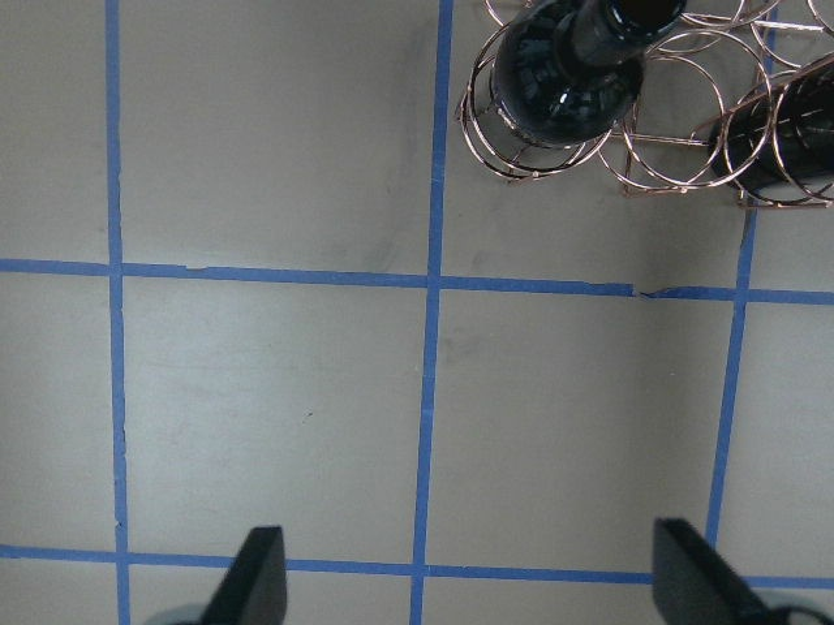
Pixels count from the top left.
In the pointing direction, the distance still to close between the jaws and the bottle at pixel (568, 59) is 0.115 m.
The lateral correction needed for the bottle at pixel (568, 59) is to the right.
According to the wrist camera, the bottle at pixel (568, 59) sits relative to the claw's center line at 0.159 m up.
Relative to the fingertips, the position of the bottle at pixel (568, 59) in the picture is higher.
